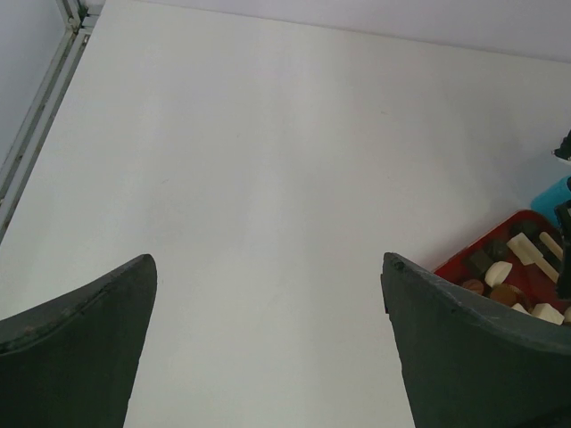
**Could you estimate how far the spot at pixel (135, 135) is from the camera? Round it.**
49 cm

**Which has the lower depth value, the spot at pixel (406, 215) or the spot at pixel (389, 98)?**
The spot at pixel (406, 215)

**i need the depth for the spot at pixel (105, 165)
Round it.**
46 cm

